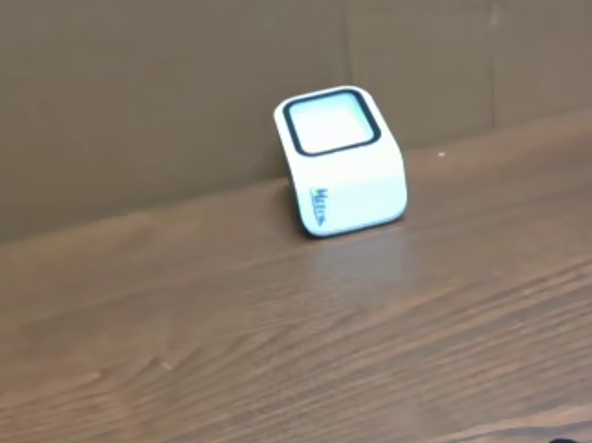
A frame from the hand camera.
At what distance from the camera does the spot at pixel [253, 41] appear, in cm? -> I'd say 57.6 centimeters.
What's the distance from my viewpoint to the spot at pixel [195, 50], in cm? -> It's 57.1 centimeters away.
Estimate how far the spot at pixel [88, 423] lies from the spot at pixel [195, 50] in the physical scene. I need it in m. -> Approximately 0.365 meters.
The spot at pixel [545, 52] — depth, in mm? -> Around 631 millimeters.
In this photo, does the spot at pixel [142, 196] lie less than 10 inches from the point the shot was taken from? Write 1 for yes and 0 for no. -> 0
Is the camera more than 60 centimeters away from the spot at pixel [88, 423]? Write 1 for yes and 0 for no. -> 0
